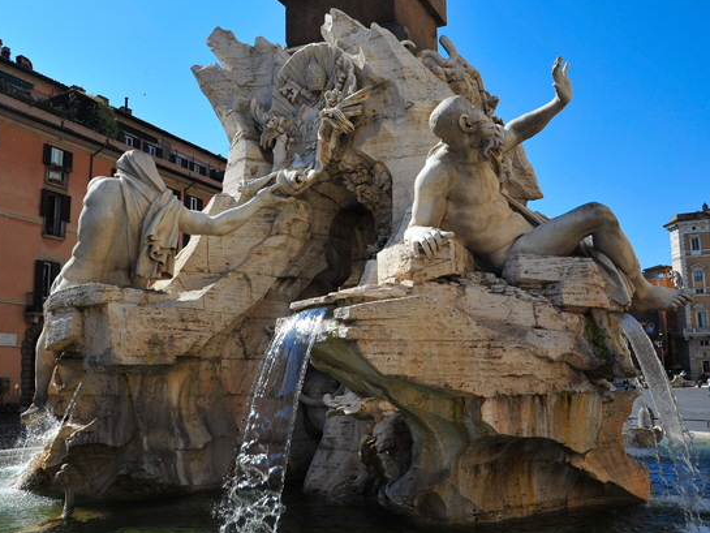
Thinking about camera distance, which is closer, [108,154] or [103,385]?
[103,385]

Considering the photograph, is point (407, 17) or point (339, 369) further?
point (407, 17)

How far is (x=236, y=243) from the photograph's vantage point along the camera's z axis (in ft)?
26.1

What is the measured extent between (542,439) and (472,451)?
514mm

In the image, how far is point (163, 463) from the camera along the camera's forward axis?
6977 mm

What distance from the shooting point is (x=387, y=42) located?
7.75m

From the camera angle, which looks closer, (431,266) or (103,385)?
(431,266)

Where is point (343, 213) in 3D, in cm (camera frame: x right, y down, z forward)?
(-14, -64, 879)

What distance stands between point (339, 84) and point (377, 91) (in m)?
0.48

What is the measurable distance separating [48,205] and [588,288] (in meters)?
23.9

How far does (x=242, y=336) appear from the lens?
7.80 metres

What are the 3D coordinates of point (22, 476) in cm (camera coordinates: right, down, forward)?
(-332, 209, 740)

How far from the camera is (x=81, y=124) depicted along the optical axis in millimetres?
27996

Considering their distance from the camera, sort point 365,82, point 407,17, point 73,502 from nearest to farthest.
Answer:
1. point 73,502
2. point 365,82
3. point 407,17

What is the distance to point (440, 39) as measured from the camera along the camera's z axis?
29.1 feet

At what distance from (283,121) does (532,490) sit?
496 cm

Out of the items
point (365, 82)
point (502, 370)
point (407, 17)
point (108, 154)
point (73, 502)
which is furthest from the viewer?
point (108, 154)

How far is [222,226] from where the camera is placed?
24.7ft

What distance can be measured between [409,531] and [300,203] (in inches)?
153

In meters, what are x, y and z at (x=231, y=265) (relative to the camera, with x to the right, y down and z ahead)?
(-1.32, -0.02, 7.87)

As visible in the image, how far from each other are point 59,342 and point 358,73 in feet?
13.3

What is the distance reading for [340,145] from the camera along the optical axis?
7.86 m

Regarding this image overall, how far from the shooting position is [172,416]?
7.14 m
